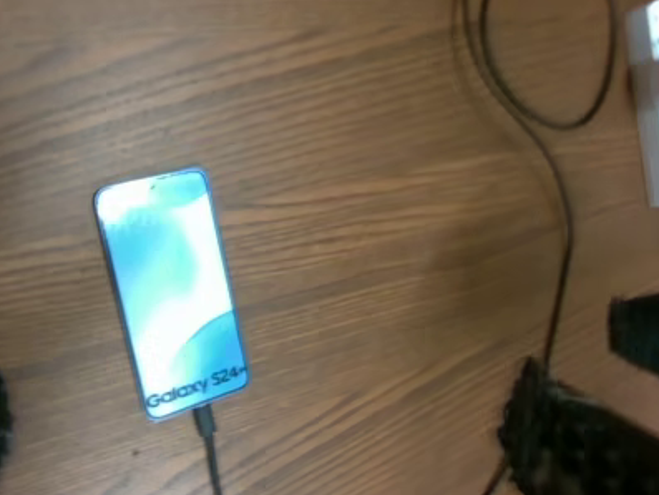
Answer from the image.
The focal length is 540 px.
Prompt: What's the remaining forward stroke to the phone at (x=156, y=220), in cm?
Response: ~24.4 cm

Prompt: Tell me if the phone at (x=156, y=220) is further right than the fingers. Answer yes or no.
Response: no

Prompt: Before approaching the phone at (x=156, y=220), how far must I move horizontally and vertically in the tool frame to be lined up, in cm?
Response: left: 7.2 cm and down: 9.3 cm

